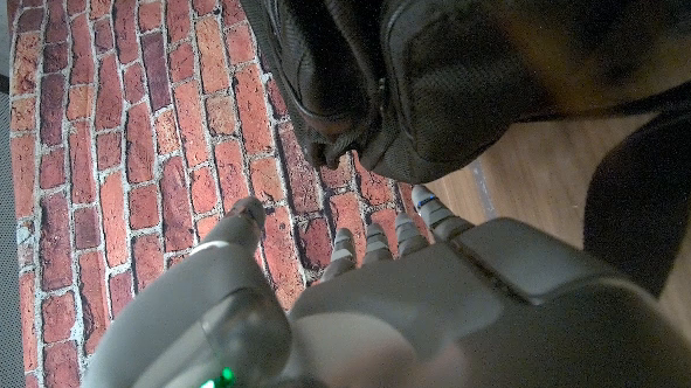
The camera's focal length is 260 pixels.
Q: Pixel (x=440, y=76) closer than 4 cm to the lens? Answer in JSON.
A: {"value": false}
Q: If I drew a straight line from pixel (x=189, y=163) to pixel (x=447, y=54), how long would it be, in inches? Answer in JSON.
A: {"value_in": 23.3}
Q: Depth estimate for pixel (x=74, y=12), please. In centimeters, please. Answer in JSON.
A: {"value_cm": 66.2}
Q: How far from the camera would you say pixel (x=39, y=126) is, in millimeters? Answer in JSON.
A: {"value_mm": 585}
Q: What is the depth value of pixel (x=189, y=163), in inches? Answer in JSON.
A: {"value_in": 21.5}
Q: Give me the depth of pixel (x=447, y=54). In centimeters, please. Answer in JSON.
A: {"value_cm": 7.7}
